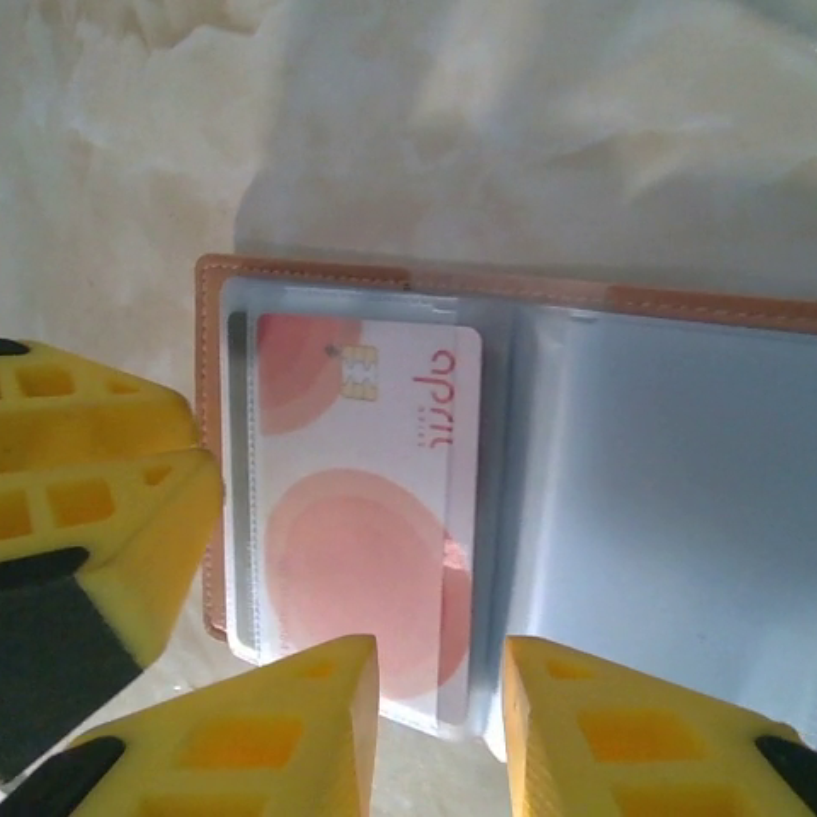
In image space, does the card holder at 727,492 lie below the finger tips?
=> No.
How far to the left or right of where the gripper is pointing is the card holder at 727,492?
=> For the card holder at 727,492: 2.0 in to the right.
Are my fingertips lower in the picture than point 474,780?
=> No.
